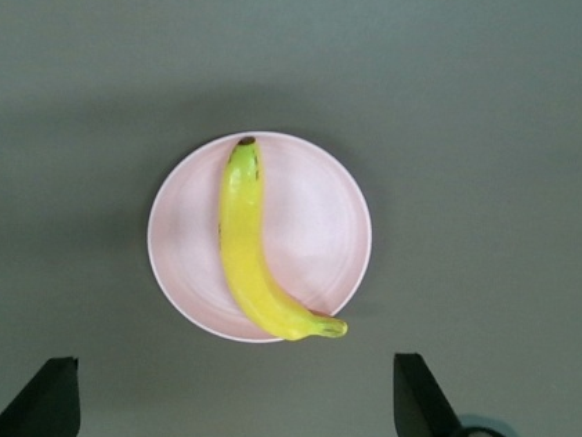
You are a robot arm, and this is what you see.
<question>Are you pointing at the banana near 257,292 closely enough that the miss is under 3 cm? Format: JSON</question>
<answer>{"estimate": false}</answer>
